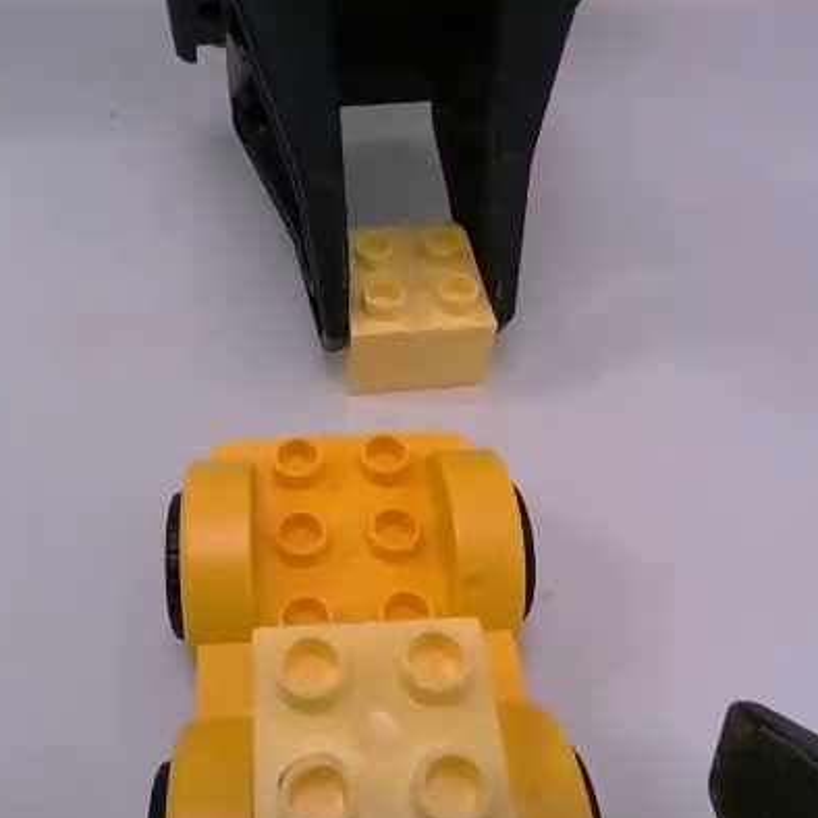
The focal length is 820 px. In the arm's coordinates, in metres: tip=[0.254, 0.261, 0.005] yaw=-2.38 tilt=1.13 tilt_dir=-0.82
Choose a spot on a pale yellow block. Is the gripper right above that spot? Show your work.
Pale yellow block: at (383, 781)
Going straight down, the gripper lands at: (317, 771)
Offset right in the image ≈ 0.009 m
Offset up in the image ≈ -0.001 m
Image right, in the arm's axes = (cos(yaw), sin(yaw)) = (cos(-2.38), sin(-2.38)) = (-0.724, -0.690)
Image up, in the arm's axes = (-sin(yaw), cos(yaw)) = (0.690, -0.724)
Move = offset right × image right + offset up × image up = 0.009 × (-0.724, -0.690) + (-0.001) × (0.690, -0.724) = (-0.007, -0.005) m
Goal = tip + move = (0.254, 0.261) + (-0.007, -0.005) = (0.247, 0.256) m
Length of the move = √((-0.007)² + (-0.005)²) = 0.009 m
Lined up (within 0.02 m)? 0.009 < 0.02, so yes
